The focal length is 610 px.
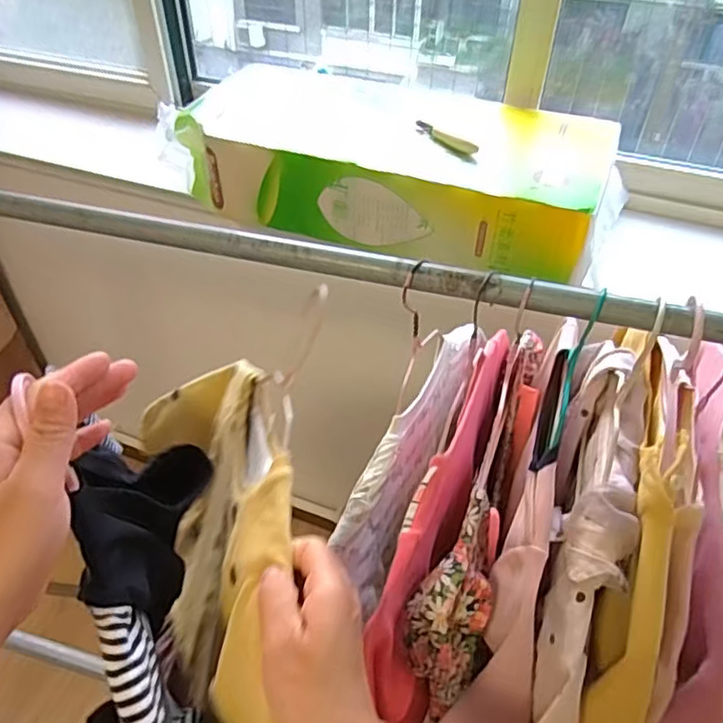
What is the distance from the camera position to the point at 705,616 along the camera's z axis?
505mm

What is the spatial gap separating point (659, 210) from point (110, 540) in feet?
3.785

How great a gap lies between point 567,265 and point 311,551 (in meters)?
0.574

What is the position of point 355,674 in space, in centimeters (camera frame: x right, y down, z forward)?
(-0.4, 18.0, 35.0)

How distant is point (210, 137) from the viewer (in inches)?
36.09

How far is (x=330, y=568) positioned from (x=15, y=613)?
17.2cm

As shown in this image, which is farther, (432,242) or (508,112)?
(508,112)

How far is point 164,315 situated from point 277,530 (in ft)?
4.674

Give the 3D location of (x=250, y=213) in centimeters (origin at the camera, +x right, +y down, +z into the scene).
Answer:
(-17.8, -23.7, 97.1)

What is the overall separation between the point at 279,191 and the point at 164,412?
1.269 feet

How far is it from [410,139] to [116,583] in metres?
0.746

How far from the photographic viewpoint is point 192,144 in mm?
942

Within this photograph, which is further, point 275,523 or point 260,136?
point 260,136

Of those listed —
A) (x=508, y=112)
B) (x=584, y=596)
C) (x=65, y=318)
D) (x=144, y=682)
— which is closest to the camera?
(x=144, y=682)

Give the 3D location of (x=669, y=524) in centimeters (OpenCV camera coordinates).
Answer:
(24.1, 12.7, 47.4)

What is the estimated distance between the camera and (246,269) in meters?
1.740

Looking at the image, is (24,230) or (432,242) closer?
(432,242)

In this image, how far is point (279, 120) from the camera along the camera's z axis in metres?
0.955

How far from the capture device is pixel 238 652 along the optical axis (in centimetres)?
39.1

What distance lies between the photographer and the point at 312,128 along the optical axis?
944mm

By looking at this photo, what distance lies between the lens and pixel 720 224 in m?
1.119

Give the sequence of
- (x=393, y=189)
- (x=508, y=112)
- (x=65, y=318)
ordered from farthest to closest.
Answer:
1. (x=65, y=318)
2. (x=508, y=112)
3. (x=393, y=189)

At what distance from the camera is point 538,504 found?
0.508 meters
